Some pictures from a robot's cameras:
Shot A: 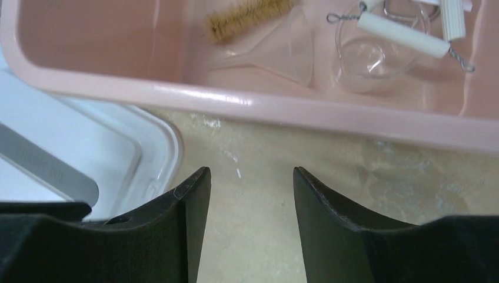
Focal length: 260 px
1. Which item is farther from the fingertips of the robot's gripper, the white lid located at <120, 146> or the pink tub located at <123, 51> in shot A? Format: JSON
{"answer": "white lid"}
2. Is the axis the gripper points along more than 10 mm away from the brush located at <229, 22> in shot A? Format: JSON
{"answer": true}
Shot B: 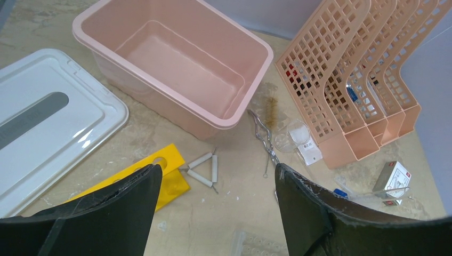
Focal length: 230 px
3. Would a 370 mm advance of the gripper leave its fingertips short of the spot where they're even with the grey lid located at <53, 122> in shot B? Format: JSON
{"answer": false}
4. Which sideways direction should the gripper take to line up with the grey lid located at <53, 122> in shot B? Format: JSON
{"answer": "left"}
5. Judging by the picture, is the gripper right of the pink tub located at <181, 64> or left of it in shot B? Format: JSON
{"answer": "right"}
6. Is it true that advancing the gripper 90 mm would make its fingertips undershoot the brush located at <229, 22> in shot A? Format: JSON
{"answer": true}
